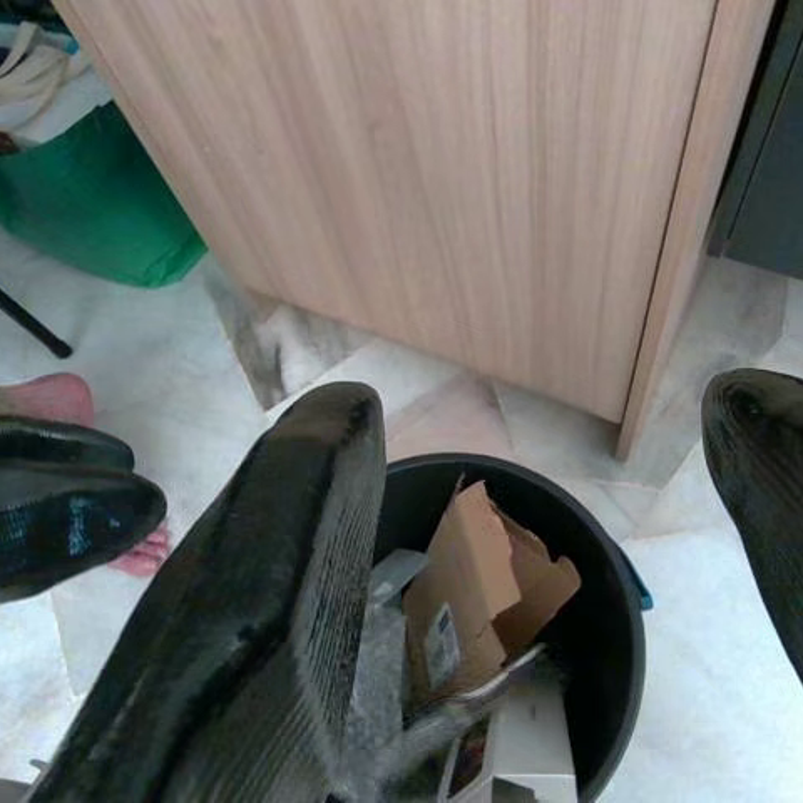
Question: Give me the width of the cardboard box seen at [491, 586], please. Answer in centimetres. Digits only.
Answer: 10.2

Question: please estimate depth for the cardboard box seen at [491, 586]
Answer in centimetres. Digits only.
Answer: 47.5

